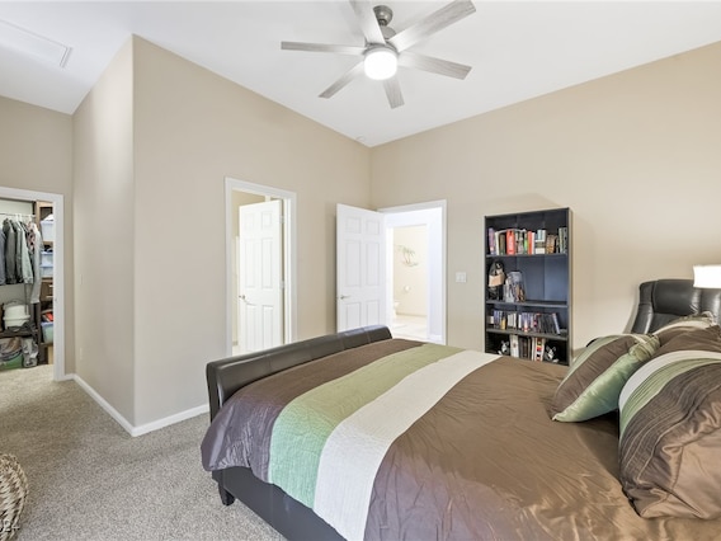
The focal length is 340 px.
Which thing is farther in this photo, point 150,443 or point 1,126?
point 1,126

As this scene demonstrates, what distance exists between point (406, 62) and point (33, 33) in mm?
2795

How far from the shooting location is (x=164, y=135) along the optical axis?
271 cm

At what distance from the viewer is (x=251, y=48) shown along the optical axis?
2.73m

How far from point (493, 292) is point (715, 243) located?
5.78ft

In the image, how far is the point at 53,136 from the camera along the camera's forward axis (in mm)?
3632

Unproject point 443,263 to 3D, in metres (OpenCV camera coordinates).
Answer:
(1.01, -0.08, 4.15)

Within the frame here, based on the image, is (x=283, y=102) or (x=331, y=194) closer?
(x=283, y=102)

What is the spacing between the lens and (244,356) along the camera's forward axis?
72.7 inches

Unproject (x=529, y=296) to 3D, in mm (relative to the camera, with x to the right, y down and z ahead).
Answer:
(1783, 275, 3618)

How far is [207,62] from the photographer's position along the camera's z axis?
2904 millimetres

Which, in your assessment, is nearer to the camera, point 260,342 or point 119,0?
point 119,0

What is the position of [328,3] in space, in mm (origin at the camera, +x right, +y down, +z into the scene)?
(-218, -1783, 2262)

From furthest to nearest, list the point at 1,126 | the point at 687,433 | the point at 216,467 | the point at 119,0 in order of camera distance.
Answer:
the point at 1,126, the point at 119,0, the point at 216,467, the point at 687,433

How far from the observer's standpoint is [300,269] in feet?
12.8

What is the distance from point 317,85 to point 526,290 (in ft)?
9.75

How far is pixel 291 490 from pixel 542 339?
2974mm

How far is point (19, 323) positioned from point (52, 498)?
11.8 ft

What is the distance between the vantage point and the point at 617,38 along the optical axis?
266 centimetres

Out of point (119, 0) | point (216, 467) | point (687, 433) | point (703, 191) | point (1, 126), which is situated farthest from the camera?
point (1, 126)

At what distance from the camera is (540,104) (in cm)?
353

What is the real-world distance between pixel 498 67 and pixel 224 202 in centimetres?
274

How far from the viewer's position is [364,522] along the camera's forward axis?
3.53 feet
